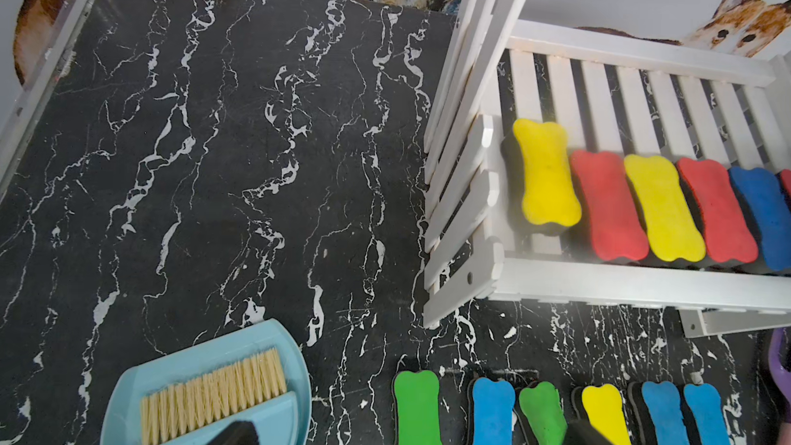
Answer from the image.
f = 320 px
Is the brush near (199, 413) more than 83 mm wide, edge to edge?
no
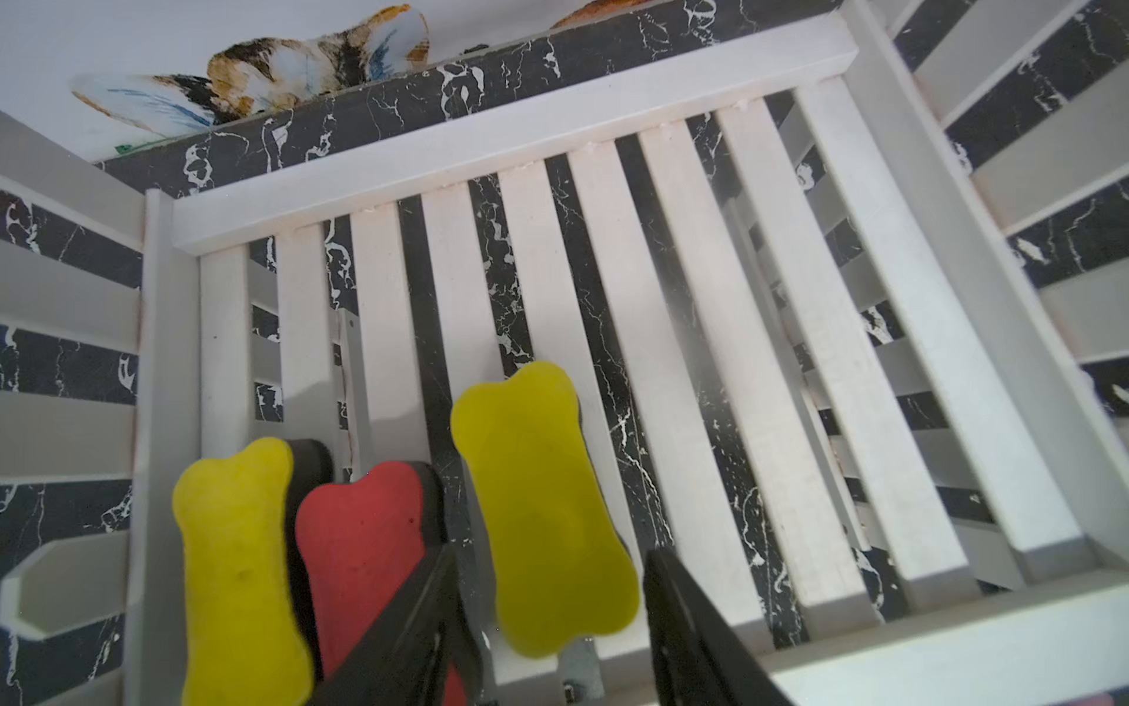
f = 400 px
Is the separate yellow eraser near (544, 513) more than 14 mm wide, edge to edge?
yes
